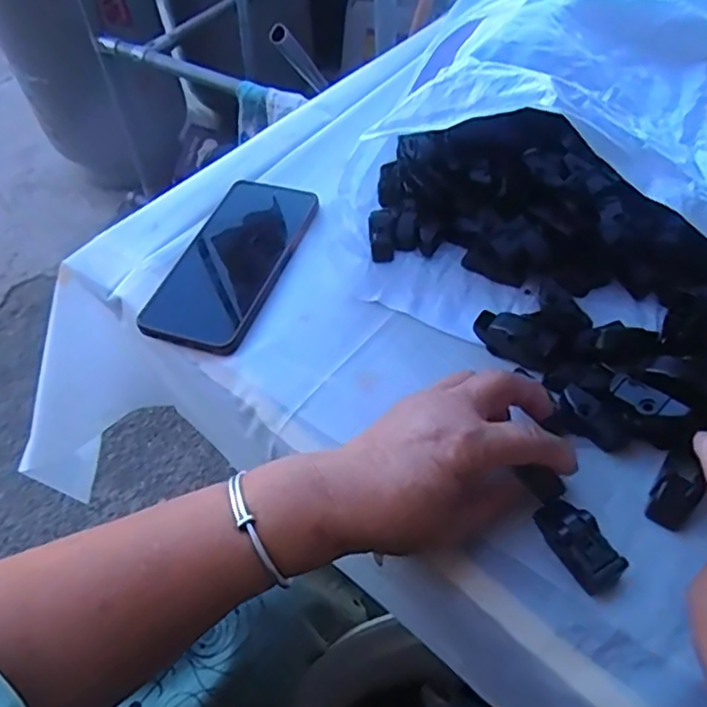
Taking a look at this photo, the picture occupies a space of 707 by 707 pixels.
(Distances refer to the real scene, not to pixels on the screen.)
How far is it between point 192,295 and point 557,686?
33.5 cm

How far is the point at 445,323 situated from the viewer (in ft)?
1.446

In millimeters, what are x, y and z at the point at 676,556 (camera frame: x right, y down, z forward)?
(171, 108, 338)

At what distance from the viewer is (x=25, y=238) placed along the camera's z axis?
1361 mm

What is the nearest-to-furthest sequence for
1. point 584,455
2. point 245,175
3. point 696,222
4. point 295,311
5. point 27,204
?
point 696,222 < point 584,455 < point 295,311 < point 245,175 < point 27,204

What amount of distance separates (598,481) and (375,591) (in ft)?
0.483

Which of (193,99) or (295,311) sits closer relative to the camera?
(295,311)

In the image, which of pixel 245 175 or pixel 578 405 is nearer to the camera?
pixel 578 405

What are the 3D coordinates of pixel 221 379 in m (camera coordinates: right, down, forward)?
(-0.089, 0.018, 0.428)

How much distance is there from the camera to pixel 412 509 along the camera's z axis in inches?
12.06

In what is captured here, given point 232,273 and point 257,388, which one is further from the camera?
point 232,273

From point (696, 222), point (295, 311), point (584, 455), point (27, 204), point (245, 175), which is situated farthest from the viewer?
point (27, 204)

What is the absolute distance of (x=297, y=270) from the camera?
0.478 m

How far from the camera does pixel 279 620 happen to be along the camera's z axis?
0.438 m

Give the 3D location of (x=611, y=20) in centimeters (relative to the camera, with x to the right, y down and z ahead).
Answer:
(16.3, -21.0, 40.2)

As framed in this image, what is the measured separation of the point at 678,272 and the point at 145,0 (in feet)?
4.250

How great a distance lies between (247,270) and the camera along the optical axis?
0.476 m

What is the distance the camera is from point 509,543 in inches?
13.56

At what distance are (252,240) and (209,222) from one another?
4.2cm

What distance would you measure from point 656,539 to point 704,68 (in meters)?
0.293

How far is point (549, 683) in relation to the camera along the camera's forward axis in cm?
31.1

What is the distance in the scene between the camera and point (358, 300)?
459mm

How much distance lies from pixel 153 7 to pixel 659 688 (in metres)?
1.475
